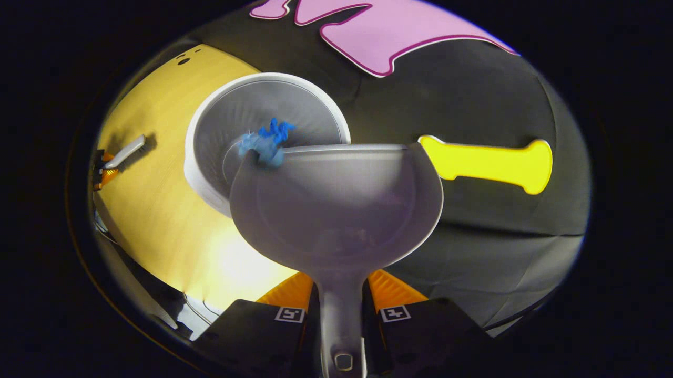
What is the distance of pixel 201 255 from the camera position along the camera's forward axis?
29.1 cm

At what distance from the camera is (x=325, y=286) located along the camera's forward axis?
4.02 inches

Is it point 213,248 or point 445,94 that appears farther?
point 213,248

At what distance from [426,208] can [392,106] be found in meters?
0.233

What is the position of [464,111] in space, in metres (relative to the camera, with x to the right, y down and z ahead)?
(0.198, -0.146, 0.175)

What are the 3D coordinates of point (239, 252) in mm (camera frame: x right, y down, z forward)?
(-252, 172, 354)

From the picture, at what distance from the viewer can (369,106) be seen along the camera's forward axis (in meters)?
0.298

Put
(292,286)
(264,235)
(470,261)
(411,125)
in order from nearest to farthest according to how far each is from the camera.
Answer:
(292,286), (264,235), (411,125), (470,261)

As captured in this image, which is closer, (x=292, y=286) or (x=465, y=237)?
(x=292, y=286)

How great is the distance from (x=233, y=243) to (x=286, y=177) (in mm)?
311

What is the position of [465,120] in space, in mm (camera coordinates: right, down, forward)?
(208, -134, 189)

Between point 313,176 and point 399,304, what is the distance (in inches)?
6.15

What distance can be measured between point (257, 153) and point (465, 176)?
401 mm

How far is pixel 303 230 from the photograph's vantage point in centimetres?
16.5

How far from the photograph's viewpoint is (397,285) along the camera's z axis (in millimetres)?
98

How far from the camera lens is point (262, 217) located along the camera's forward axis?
16.2 cm

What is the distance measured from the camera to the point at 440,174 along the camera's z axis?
349 millimetres

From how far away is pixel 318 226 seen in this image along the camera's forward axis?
0.551 ft

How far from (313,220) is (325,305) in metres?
0.099

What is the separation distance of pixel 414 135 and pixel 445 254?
484 millimetres

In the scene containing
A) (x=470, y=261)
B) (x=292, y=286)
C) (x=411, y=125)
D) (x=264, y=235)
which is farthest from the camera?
(x=470, y=261)

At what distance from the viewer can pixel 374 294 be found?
9.1cm

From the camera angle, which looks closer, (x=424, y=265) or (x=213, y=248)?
(x=213, y=248)
